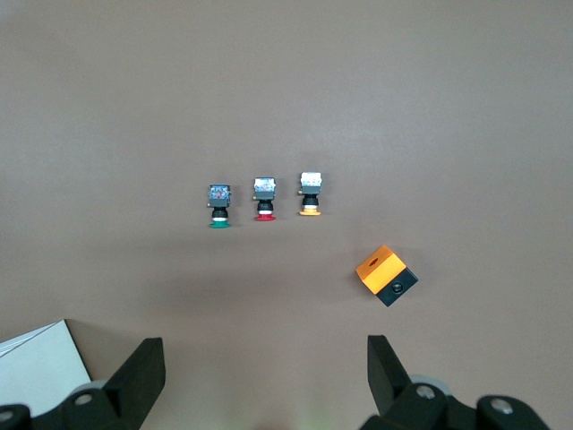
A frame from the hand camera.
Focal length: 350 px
(1) Distance of pixel x=318, y=230 from the lens? Reply in plain English.
Solution: The z-distance from the camera to pixel x=318, y=230 is 658 mm.
(2) depth of the cabinet at x=40, y=367
Reply in plain English.
Solution: From the viewpoint of this photo, the cabinet at x=40, y=367 is 602 mm away.
(3) Tell me the distance between the camera and pixel x=130, y=258. Reply in plain English.
Solution: The distance between the camera and pixel x=130, y=258 comes out to 678 mm.
(4) Could you estimate how far the yellow button at x=311, y=204 is from the camera? Reply in plain English.
Solution: Seen from the camera, the yellow button at x=311, y=204 lies at a depth of 627 mm.
(5) Find the distance between pixel x=444, y=297 and the camera. Reply in plain English.
Solution: Seen from the camera, pixel x=444, y=297 lies at a depth of 666 mm.
(6) How much distance lies between the cabinet at x=40, y=367 and the yellow button at x=311, y=204, point to point? Reply in plain English.
Solution: The distance from the cabinet at x=40, y=367 to the yellow button at x=311, y=204 is 556 mm.
(7) How far away does pixel x=426, y=38 sit from the point where this was shot? Reply in plain English.
Solution: The z-distance from the camera to pixel x=426, y=38 is 608 mm.
(8) distance camera pixel x=101, y=193
Reply in plain English.
Solution: Pixel x=101, y=193 appears at a camera distance of 664 mm.
